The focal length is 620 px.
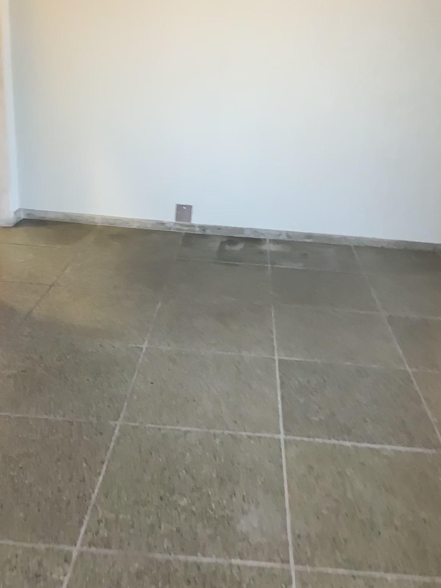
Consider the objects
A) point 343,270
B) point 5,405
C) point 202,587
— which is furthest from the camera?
point 343,270

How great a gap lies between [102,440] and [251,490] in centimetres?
63

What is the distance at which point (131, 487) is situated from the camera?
227 cm

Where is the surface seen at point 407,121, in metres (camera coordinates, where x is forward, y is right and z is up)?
(4.66, 1.42, 1.31)

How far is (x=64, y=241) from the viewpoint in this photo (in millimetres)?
4626

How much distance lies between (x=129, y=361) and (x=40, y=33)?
282 cm

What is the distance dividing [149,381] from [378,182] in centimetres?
278

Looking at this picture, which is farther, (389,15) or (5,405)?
(389,15)

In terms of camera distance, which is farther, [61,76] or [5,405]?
[61,76]

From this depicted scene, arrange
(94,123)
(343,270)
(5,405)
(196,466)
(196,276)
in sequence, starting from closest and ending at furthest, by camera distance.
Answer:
(196,466) → (5,405) → (196,276) → (343,270) → (94,123)

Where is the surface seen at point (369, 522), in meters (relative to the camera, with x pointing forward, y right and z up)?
(2.18, 0.52, -0.80)

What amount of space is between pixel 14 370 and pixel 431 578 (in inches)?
77.4

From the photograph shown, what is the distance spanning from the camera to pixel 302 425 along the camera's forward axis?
8.84 feet

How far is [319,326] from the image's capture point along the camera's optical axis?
3.61 meters

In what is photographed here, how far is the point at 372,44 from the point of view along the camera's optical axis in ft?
14.6

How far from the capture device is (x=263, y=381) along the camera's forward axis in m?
3.01

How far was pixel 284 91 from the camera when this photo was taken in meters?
4.62

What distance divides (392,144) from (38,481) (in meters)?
3.65

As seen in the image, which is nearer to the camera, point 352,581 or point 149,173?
point 352,581

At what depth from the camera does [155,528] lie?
2096 millimetres

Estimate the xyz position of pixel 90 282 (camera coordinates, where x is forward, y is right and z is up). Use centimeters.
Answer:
(395, -82, 7)

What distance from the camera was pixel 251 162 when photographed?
484 centimetres

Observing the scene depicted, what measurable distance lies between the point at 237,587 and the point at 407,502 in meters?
0.76
